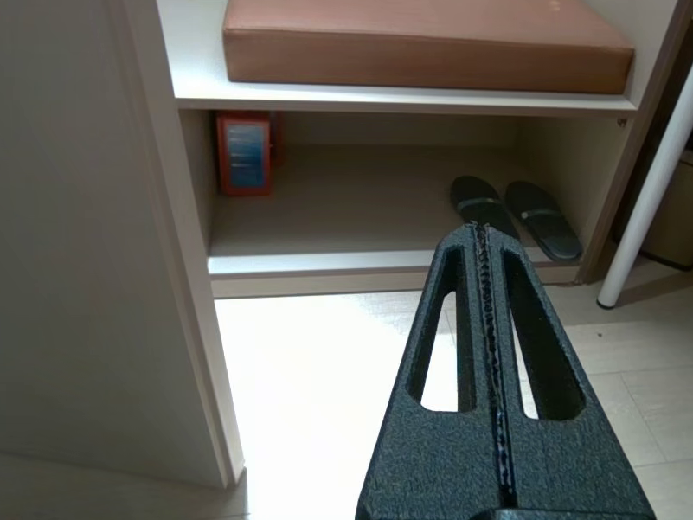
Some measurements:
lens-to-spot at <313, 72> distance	92.1 cm
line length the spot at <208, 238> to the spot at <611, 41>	85.5 cm
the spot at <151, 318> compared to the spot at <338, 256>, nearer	the spot at <151, 318>
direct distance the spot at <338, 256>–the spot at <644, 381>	65.2 cm
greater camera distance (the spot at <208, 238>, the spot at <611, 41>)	the spot at <208, 238>
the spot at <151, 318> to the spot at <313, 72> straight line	49.0 cm
